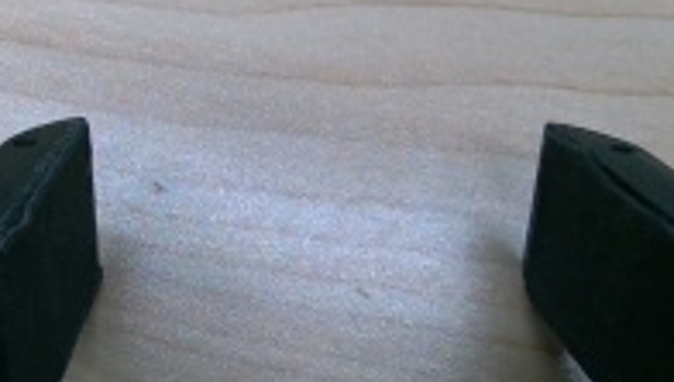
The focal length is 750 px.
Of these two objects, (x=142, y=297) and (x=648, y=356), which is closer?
(x=648, y=356)

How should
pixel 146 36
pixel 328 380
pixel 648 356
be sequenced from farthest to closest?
pixel 146 36
pixel 328 380
pixel 648 356

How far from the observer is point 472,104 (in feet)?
0.40

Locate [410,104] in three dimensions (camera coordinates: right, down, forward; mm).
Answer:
(11, -14, 121)

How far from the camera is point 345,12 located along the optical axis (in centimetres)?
12.8

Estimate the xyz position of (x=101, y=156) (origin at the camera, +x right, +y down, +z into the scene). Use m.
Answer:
(-0.036, -0.005, 0.111)

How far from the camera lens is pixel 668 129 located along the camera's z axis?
125 mm

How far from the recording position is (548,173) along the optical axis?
0.09 m

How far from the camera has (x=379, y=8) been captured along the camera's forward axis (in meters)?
0.13

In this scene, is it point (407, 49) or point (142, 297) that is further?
point (407, 49)

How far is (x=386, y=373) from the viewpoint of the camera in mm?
102

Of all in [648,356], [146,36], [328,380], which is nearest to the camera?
[648,356]

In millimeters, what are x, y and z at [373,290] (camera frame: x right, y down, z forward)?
(5, 14, 107)

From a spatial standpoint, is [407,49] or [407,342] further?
[407,49]

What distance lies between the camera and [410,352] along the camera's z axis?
0.10 metres

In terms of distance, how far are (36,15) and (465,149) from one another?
0.245ft

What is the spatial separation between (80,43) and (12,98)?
0.01 m

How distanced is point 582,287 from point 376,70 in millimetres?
53

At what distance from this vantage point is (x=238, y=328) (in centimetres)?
10.2

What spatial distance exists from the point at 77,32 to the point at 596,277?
0.09 meters

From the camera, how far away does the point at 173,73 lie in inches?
4.69

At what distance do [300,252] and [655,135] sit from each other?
0.06 metres

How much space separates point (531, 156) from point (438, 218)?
0.02 metres
